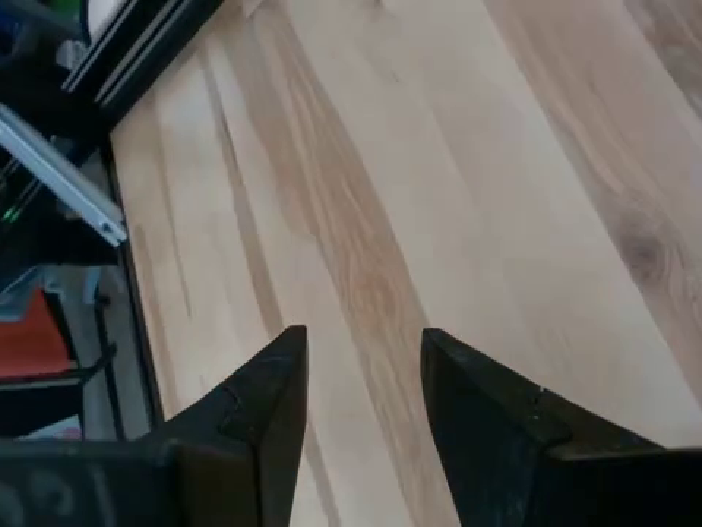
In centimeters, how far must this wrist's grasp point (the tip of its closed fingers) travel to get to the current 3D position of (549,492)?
5.6

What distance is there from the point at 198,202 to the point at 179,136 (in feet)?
0.213

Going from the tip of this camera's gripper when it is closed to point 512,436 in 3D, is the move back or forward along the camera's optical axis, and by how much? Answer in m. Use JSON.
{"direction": "back", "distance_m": 0.045}

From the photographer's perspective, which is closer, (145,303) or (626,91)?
(626,91)

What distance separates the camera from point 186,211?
1.177 feet

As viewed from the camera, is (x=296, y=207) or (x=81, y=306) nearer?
(x=296, y=207)

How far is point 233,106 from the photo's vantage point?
33.5 cm

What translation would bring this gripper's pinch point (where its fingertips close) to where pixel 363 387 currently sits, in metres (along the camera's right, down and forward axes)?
(0.001, 0.048, 0.145)

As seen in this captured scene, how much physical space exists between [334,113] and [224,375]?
0.187 m

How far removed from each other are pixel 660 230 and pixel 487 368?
0.142m

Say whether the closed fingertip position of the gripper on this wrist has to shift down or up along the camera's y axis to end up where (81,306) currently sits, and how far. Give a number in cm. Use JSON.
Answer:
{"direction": "down", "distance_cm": 13.8}

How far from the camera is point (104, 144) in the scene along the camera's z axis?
429 mm

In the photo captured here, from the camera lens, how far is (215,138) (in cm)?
34.5

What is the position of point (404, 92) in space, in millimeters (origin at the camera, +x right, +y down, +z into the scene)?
(28, -92, 254)

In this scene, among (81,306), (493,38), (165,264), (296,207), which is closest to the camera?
(493,38)

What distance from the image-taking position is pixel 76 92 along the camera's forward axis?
1.338 feet

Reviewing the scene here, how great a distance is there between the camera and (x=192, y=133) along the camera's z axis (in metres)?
0.363

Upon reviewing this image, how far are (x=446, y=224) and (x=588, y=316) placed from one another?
7.5 centimetres

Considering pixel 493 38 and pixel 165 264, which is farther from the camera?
pixel 165 264

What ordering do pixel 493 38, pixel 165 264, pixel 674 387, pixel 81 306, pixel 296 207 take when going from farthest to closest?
1. pixel 81 306
2. pixel 165 264
3. pixel 296 207
4. pixel 493 38
5. pixel 674 387

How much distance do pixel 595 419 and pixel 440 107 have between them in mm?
202

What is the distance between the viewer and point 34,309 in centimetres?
157.4

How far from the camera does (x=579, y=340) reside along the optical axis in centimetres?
19.7

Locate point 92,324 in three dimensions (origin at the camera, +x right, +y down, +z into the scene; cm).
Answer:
(-95.5, 22.4, 168.0)

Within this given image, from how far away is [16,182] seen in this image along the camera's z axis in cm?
46.7

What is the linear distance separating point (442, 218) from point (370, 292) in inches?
2.17

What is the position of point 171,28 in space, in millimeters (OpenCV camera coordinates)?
(-143, -187, 366)
